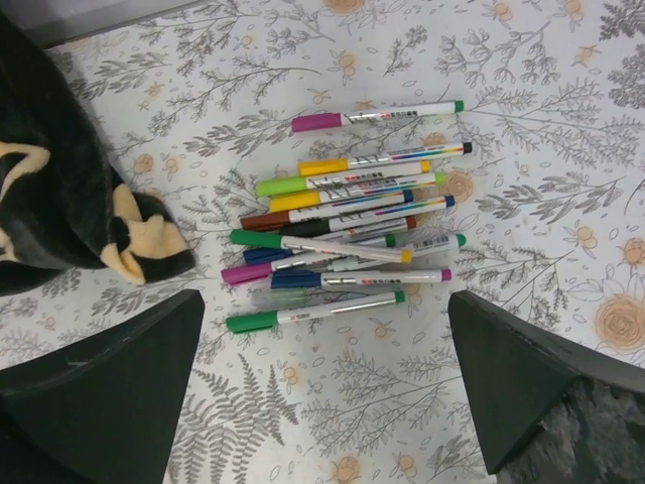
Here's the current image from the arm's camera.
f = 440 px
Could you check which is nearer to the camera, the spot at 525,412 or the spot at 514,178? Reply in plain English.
The nearer one is the spot at 525,412.

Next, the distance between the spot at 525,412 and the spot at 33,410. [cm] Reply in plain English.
I get 9.1 centimeters.

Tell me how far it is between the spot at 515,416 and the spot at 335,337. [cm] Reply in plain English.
Roughly 25.0 centimeters.

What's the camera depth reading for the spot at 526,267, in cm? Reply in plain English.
Somewhere near 33.3 centimeters.

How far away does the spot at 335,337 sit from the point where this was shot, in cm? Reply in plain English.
Approximately 34.2 centimeters.

